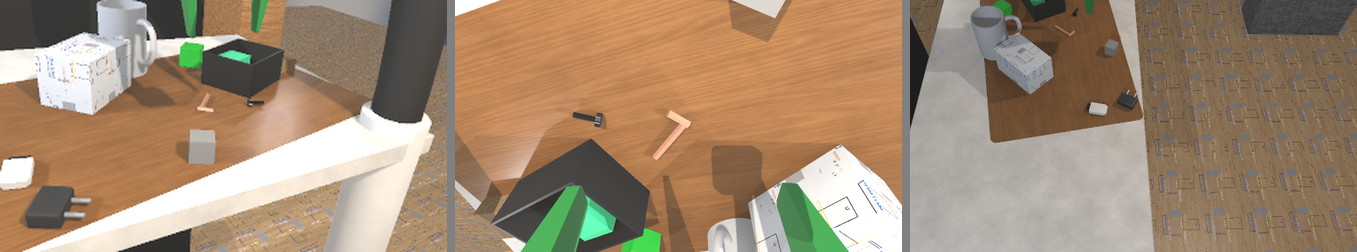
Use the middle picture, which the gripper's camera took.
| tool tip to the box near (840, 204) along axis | 6.6 centimeters |
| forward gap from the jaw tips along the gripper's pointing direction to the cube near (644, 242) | 10.6 centimeters |
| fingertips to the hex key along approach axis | 11.6 centimeters |
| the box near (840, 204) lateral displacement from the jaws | 12.6 centimeters to the right |
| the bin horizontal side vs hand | Left |
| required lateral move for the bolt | Left |
